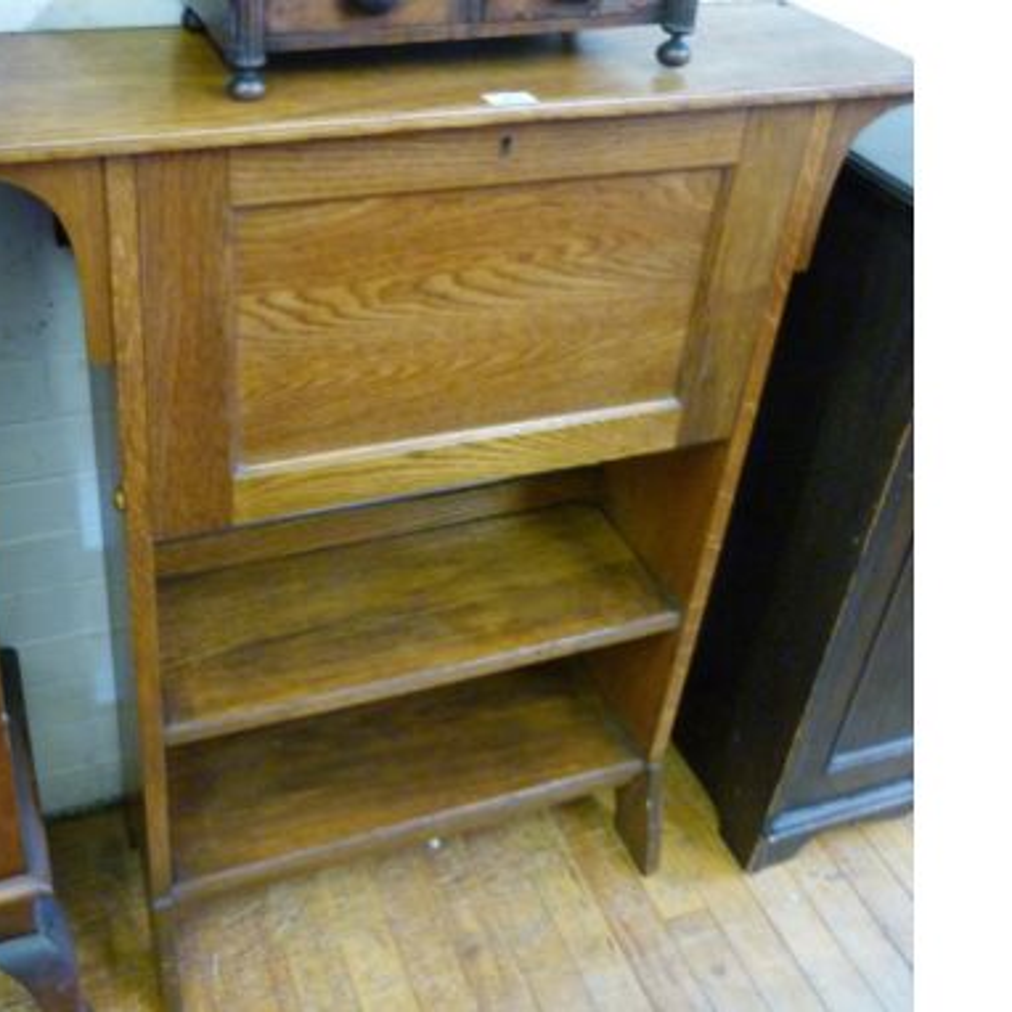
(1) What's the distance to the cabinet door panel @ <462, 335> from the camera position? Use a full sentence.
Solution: From the look of it, the cabinet door panel @ <462, 335> is 2.2 metres from the camera.
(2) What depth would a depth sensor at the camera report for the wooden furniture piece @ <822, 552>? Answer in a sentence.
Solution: The camera's distance to the wooden furniture piece @ <822, 552> comes out to 2.6 metres.
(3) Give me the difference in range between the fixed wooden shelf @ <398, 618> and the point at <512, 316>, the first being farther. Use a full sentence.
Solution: From the viewpoint, the fixed wooden shelf @ <398, 618> is farther than the point at <512, 316> by approximately 0.4 metres.
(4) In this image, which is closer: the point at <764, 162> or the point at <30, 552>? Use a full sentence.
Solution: Between the point at <764, 162> and the point at <30, 552>, the one that comes first in depth is the point at <764, 162>.
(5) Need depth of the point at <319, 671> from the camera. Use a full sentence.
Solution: The point at <319, 671> appears at a camera distance of 2.4 metres.
